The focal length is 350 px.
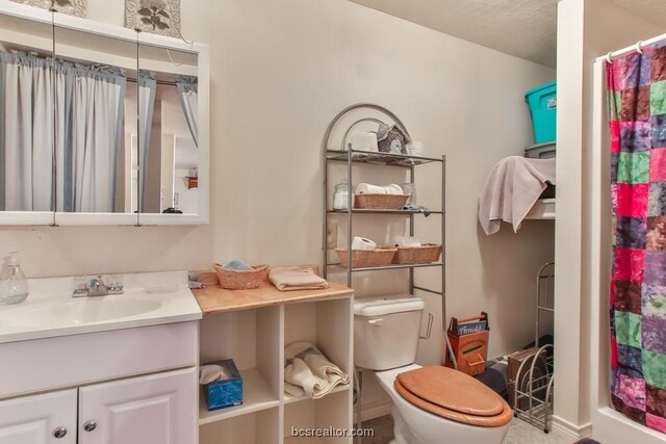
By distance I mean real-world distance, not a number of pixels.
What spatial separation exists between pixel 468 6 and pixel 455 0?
0.11m

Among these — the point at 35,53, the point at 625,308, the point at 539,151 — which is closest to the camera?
the point at 35,53

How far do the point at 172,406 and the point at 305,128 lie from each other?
1337 mm

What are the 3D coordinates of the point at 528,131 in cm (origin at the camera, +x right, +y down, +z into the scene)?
(148, -69, 269)

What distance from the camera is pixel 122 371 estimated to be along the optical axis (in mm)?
1082

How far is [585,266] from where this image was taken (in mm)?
1853

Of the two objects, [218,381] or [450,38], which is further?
[450,38]

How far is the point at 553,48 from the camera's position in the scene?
8.15 ft

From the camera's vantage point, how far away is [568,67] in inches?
74.8

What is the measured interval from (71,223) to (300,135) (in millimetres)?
1051

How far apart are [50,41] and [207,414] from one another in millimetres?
1508

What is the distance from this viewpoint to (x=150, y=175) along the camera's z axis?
1.49 m

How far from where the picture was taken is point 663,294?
1572mm

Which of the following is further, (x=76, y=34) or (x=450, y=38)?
(x=450, y=38)

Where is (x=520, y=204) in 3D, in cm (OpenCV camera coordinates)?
(111, -10, 210)

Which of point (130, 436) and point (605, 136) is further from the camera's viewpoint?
point (605, 136)

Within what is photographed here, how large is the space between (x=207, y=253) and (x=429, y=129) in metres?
1.52

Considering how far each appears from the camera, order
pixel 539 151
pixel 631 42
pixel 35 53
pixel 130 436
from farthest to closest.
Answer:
pixel 539 151, pixel 631 42, pixel 35 53, pixel 130 436

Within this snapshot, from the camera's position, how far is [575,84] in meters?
1.86

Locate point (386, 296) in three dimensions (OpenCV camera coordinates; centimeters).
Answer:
(31, 43, 202)

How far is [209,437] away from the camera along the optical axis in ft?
5.23

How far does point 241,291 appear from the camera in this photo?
150cm

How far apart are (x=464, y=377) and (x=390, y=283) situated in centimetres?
64
